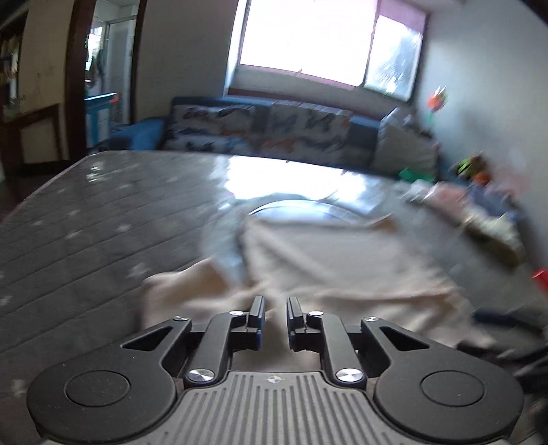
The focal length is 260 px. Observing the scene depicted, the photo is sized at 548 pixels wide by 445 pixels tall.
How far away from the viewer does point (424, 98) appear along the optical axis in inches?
85.62

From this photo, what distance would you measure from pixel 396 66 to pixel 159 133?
266.1 centimetres

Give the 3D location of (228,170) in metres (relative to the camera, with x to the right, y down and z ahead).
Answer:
(-0.104, -0.154, 0.546)

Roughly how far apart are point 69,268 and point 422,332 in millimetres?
425

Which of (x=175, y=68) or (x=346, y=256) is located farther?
(x=175, y=68)

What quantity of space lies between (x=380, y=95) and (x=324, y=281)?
2.871 metres

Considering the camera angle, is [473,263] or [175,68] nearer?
[473,263]

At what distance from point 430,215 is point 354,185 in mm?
208

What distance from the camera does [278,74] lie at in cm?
218.4

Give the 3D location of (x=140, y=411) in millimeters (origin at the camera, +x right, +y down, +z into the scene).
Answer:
(-30, 38, 41)

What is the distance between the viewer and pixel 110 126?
110.29 inches

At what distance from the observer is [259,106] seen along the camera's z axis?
5.638 ft

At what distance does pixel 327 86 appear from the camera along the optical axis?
7.461 ft

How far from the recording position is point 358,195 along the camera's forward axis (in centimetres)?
54.4

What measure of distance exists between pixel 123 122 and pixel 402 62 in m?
3.861

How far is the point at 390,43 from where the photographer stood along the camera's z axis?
204.9 cm

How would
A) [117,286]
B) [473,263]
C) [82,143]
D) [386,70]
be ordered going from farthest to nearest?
[386,70] → [82,143] → [473,263] → [117,286]

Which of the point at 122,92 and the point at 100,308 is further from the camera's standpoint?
the point at 122,92

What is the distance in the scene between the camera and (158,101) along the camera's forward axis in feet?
5.653

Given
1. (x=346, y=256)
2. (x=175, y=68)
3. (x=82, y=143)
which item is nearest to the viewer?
(x=346, y=256)

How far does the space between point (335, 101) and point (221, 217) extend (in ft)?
8.319

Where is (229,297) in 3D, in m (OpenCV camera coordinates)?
(-0.046, 0.057, 0.244)

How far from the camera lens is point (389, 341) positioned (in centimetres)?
7.4
